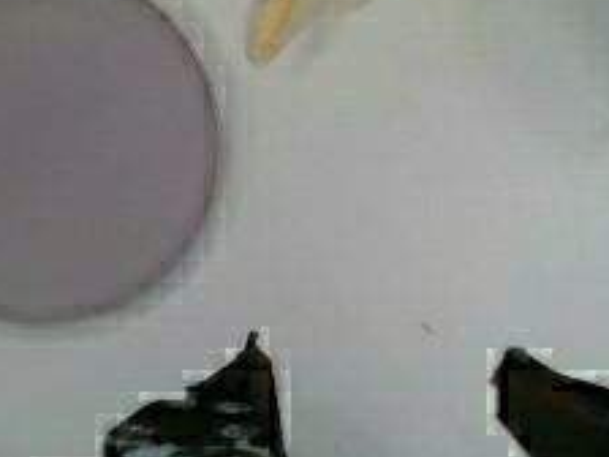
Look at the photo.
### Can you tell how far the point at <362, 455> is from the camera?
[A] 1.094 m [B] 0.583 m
B

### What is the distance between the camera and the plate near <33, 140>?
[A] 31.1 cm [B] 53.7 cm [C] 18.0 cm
B

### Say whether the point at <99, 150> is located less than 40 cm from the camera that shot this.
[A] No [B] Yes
A

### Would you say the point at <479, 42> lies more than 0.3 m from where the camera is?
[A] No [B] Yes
B

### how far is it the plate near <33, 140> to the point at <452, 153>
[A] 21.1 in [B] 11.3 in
B

